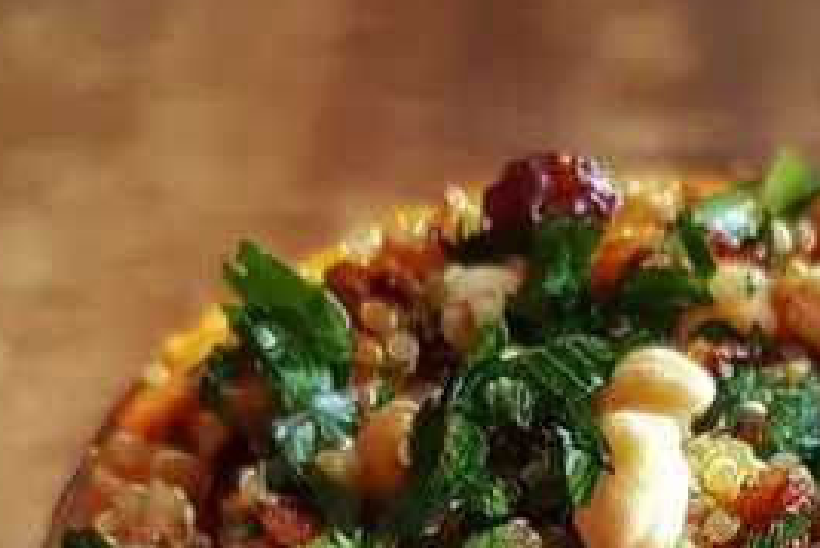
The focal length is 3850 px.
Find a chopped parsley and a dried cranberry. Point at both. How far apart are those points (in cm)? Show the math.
Chopped parsley: pixel (289, 359), depth ≈ 38.4 cm
Dried cranberry: pixel (546, 197), depth ≈ 39.4 cm
Offset in the image plane ≈ 3.1 cm
Depth offset = 39.4 − 38.4 = 1.0 cm
Straight-line distance = √(offset in the image plane² + depth offset²) = √(3.1² + 1.0²) = 3.3 cm
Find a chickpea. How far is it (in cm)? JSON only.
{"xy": [637, 494], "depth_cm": 35.2}
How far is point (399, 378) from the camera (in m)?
0.387
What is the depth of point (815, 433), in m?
0.372
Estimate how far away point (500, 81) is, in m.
0.770
